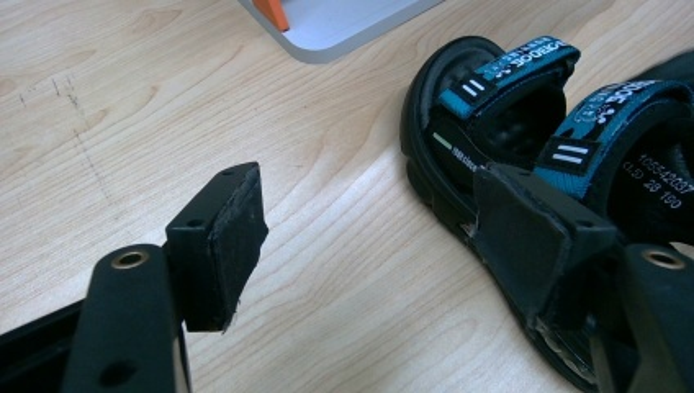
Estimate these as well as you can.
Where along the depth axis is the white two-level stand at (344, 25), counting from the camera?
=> Estimated at 9.8 in.
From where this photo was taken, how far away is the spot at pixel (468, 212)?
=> 6.6 in from the camera.
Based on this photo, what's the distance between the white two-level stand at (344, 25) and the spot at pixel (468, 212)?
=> It comes to 6.4 in.
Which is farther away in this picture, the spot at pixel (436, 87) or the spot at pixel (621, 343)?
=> The spot at pixel (436, 87), by depth.
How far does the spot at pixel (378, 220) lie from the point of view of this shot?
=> Depth: 7.6 in.
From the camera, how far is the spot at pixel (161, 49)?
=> Around 9.8 in.
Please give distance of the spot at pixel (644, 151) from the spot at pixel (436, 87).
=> Straight line: 3.8 in.
